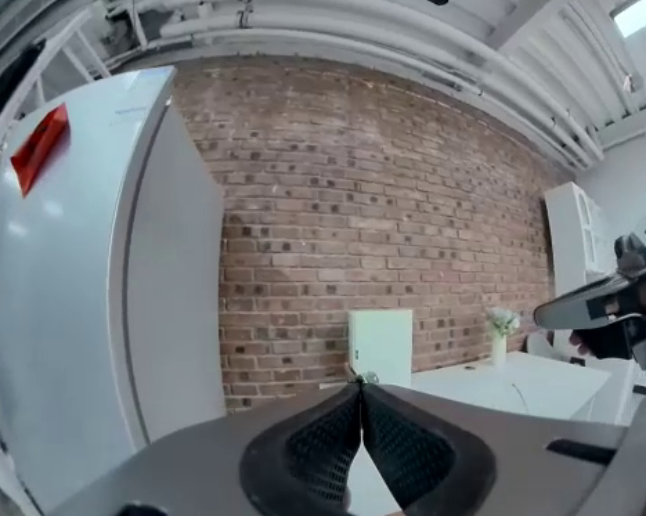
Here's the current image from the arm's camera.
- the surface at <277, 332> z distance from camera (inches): 32.0
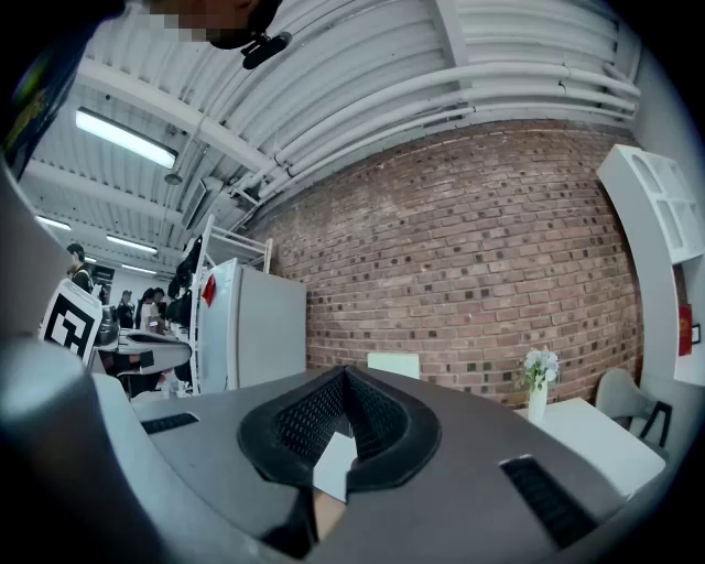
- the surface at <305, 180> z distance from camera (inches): 59.4
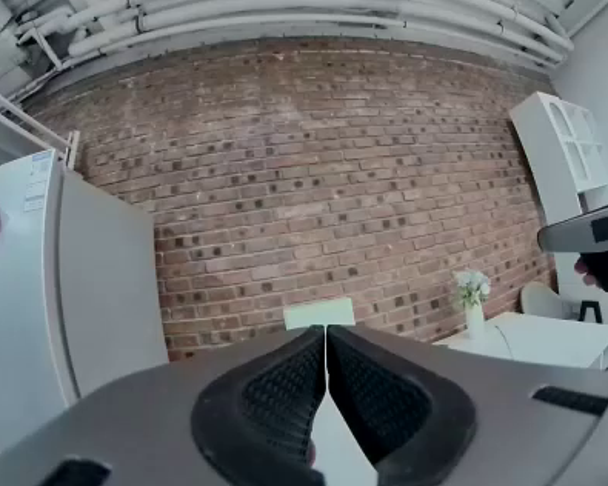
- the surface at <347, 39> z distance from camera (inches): 44.5
